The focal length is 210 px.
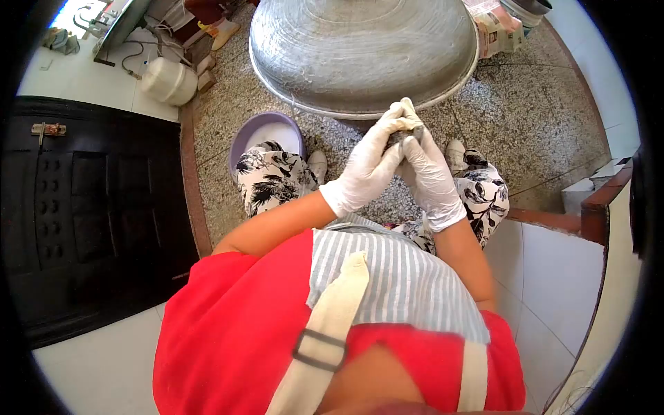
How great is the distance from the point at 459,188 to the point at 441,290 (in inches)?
10.47

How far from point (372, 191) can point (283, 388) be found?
23.3cm

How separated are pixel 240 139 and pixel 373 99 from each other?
0.70m

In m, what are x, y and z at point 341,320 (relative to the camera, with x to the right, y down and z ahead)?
(0.014, 0.086, 0.143)

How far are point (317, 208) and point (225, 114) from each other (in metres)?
1.06

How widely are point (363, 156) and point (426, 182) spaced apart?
0.286 ft

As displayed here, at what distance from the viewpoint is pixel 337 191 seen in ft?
0.93

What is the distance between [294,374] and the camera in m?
0.11

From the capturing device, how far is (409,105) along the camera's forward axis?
25.9 centimetres

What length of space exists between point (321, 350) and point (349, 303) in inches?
1.70

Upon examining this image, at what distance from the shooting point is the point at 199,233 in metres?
1.11

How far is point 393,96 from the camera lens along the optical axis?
0.998 feet

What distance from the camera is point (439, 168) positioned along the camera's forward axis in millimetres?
239

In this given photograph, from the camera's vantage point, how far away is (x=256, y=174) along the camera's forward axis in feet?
1.45

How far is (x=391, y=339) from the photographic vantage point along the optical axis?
144 mm

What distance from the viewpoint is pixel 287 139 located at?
852 mm

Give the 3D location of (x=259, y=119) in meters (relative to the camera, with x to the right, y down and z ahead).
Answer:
(-0.262, -0.356, 0.799)

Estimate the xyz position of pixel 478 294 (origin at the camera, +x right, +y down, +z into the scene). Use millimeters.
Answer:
(237, 135, 242)
